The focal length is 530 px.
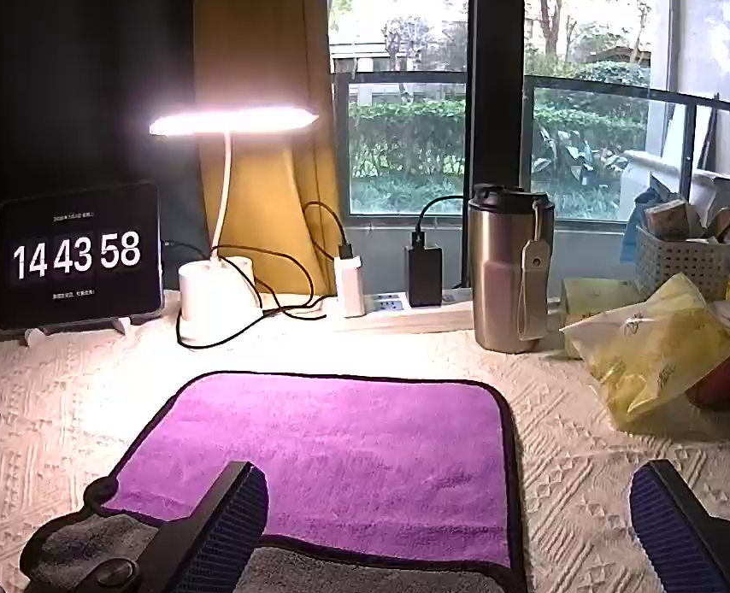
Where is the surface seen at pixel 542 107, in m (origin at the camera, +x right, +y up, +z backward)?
(0.744, 0.832, -2.099)

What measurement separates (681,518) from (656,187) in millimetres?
605

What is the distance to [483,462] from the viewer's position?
363 millimetres

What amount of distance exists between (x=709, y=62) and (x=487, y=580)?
2647mm

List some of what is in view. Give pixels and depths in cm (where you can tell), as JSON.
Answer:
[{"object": "steel tumbler", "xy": [512, 266], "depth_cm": 49.9}, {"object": "basket", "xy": [683, 261]}]

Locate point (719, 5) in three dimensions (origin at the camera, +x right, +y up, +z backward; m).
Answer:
(1.589, 1.419, -1.793)

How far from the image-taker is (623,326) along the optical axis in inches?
15.34

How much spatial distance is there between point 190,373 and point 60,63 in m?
0.47

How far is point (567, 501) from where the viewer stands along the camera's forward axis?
0.32m

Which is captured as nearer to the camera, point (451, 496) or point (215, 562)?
point (215, 562)

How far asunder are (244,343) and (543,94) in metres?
1.96

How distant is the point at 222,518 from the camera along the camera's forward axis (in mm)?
92

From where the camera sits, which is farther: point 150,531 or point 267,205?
point 267,205

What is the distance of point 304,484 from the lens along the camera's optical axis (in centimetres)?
35.3

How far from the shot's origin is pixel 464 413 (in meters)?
0.43

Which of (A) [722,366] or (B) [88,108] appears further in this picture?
(B) [88,108]

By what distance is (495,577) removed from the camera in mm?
248

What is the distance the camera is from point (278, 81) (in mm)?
570
